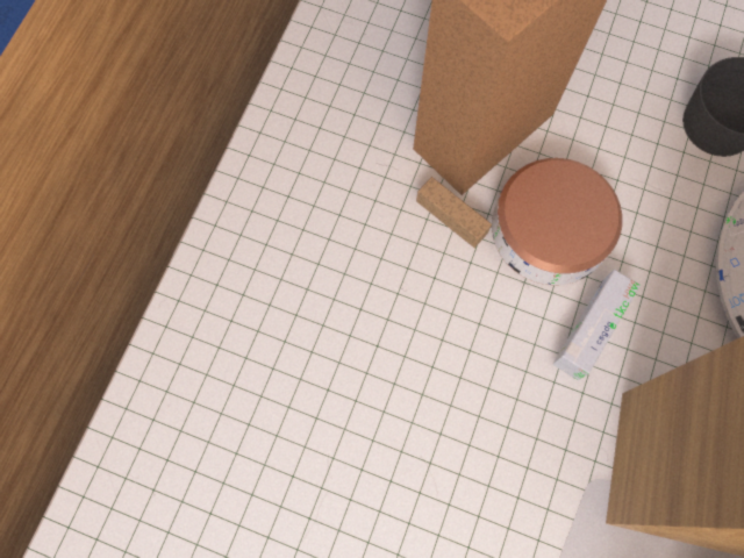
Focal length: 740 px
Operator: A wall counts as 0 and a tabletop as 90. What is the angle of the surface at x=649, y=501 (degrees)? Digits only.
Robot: 0
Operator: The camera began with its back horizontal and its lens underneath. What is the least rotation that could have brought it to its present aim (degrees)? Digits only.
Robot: 18
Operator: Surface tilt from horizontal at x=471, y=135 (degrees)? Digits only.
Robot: 90
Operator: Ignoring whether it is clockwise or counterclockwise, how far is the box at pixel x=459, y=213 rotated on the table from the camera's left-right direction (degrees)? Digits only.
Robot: 41
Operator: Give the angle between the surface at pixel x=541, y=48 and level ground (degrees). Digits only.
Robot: 90
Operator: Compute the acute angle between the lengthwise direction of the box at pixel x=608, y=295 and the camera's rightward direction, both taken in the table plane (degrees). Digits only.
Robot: 56
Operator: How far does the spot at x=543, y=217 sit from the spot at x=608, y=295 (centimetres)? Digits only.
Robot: 7
